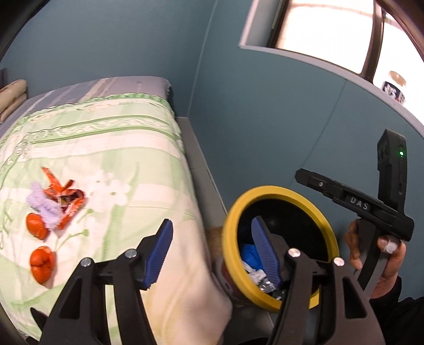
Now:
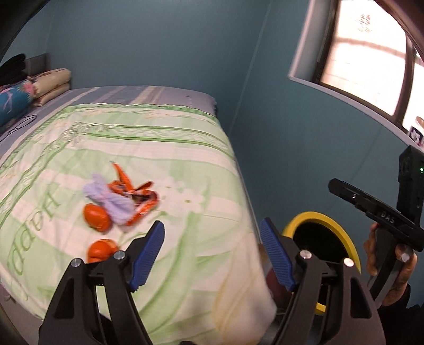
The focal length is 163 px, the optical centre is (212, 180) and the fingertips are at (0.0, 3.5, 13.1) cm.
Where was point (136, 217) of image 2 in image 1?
[65, 220]
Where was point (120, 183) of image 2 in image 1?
[52, 186]
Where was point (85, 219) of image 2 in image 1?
[28, 229]
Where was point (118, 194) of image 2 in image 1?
[50, 198]
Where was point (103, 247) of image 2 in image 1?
[39, 254]
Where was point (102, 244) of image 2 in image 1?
[39, 251]
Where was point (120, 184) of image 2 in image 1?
[51, 188]
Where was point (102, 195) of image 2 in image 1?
[38, 203]
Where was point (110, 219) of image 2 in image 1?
[44, 225]
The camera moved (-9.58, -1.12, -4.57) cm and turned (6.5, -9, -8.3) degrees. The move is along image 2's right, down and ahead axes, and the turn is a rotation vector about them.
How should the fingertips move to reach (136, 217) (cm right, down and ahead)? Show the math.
Same point in image 1: (65, 220)
Lens distortion: too large to triangulate
Estimated depth ≈ 27.3 cm
Right of the camera ≈ -14.0 cm
Down from the camera ≈ 6.9 cm
Offset = (right, down, depth) - fingertips = (-14.0, 6.9, 27.3) - (0.0, 3.5, 13.1) = (-14.0, 3.4, 14.2) cm
Between the fingers? no
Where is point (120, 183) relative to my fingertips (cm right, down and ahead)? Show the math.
Same point in image 1: (52, 186)
Lens distortion: too large to triangulate
Estimated depth ≈ 29.9 cm
Right of the camera ≈ -18.8 cm
Down from the camera ≈ 0.6 cm
Offset = (right, down, depth) - fingertips = (-18.8, 0.6, 29.9) - (0.0, 3.5, 13.1) = (-18.8, -2.9, 16.8) cm
Between the fingers? no
